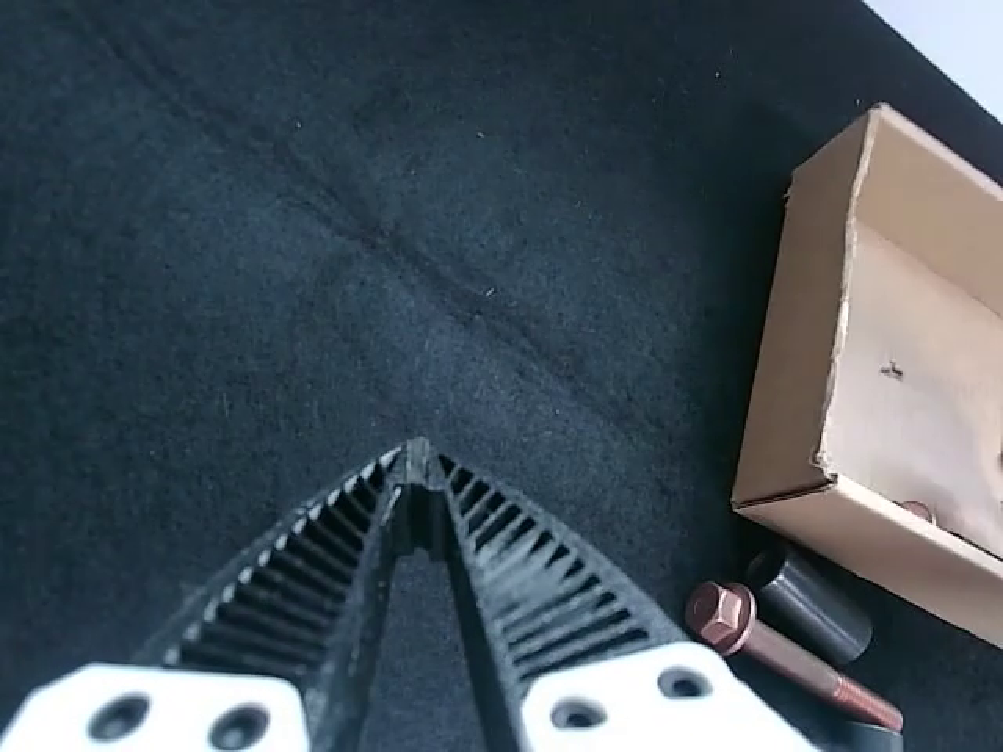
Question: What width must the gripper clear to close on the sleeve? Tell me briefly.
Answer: 0.7 inches, roughly.

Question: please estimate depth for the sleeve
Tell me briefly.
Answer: Close to 7.7 inches.

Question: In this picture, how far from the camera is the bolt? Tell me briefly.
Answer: Approximately 7.4 inches.

